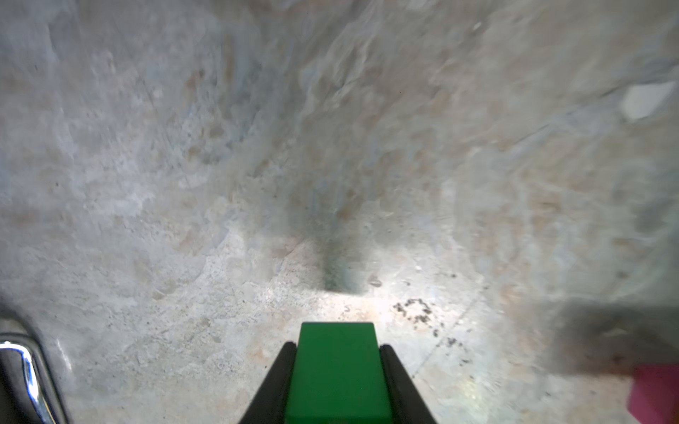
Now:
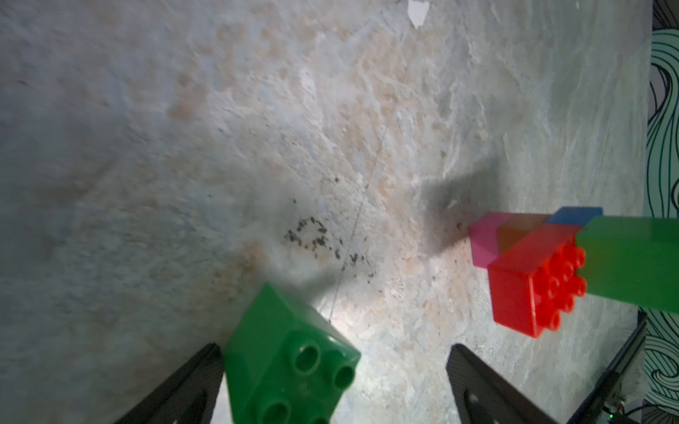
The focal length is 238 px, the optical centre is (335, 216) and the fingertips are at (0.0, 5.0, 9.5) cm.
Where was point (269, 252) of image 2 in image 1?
[379, 313]
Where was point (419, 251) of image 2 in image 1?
[536, 363]
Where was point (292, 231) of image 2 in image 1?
[400, 305]
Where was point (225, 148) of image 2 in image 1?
[366, 239]
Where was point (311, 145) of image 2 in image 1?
[436, 244]
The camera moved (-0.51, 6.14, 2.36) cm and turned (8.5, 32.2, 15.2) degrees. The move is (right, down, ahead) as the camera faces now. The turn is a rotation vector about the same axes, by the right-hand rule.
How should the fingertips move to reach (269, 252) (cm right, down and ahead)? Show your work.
Match in image 1: (379, 313)
Lens distortion: small
Without the rotation = (379, 313) rotated by (-8.5, -32.2, -15.2) degrees = (273, 363)
Disparity in y = 363 − 252 = 111 px
Pixels from centre = 363 − 216 = 147 px
Depth = (focal length × move down − pixels from centre × move ahead) / disparity = (238 × 6.14 − 147 × 2.36) / 111 = (1461.32 − 346.92) / 111 = 1114.4 / 111 = 10.0 cm
Right of the camera = (x − centre x) × depth / focal length = (269 − 335) × 10.0 / 238 = -2.8 cm
Down from the camera = (y − centre y) × depth / focal length = (252 − 216) × 10.0 / 238 = 1.5 cm
From the fingertips = (right, down, depth) − fingertips = (-2.8, 1.5, 10.0) − (0.0, 5.0, 9.5) = (-2.8, -3.5, 0.5) cm
Between the fingers? no
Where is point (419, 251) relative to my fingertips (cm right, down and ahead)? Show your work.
Match in image 1: (536, 363)
Lens distortion: small, but non-square pixels can throw off triangulation
Depth ≈ 15.4 cm
Right of the camera = (x − centre x) × depth / focal length = (419 − 335) × 15.4 / 238 = 5.4 cm
Down from the camera = (y − centre y) × depth / focal length = (251 − 216) × 15.4 / 238 = 2.3 cm
From the fingertips = (right, down, depth) − fingertips = (5.4, 2.3, 15.4) − (0.0, 5.0, 9.5) = (5.4, -2.7, 5.9) cm
Between the fingers? no
